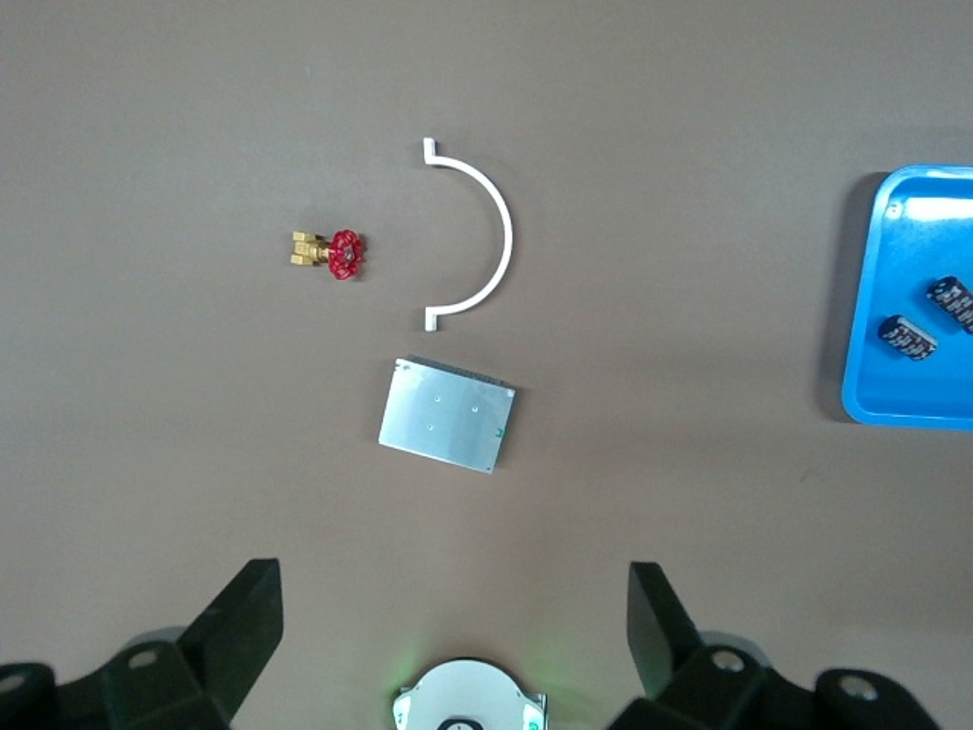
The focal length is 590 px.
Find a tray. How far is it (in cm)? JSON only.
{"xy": [920, 231], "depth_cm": 60.5}
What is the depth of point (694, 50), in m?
0.586
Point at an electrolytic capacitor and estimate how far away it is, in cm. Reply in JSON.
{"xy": [897, 330], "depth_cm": 60.5}
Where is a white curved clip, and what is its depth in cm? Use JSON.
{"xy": [434, 160], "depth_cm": 60.1}
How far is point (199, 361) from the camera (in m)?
0.679
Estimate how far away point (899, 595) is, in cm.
68.8
